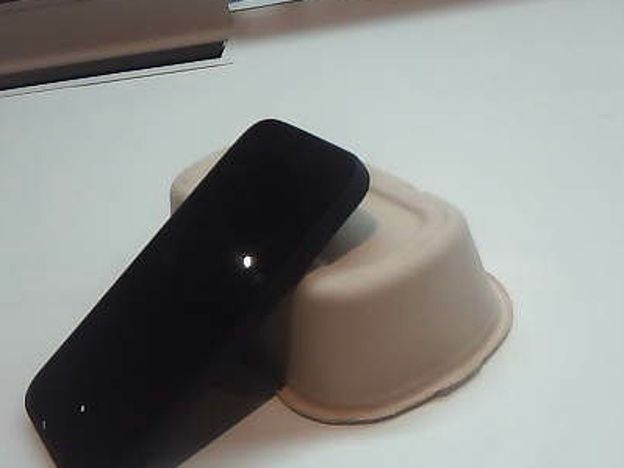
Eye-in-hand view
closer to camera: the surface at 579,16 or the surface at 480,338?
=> the surface at 480,338
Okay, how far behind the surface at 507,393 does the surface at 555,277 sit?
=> about 0.051 meters
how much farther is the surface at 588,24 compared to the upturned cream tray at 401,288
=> about 0.298 meters
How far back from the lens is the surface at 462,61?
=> about 0.552 meters
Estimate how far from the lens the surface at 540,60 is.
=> about 0.530 meters
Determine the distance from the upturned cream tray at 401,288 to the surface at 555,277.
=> about 0.097 meters
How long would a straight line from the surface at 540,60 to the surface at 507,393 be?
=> about 0.332 meters
